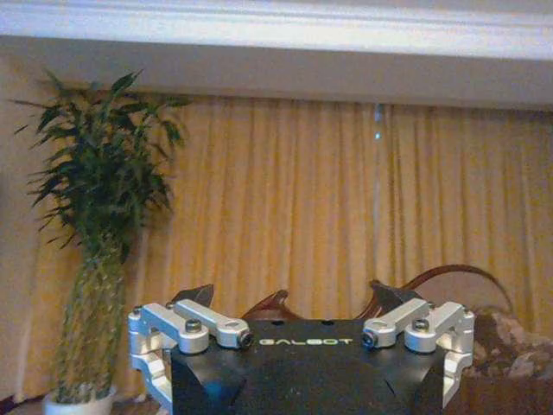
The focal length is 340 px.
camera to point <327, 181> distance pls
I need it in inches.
103.3 inches.
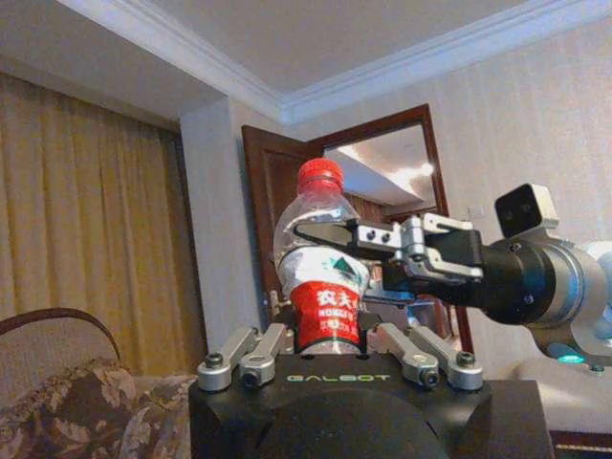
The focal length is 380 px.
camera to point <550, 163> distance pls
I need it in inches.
85.0 inches.
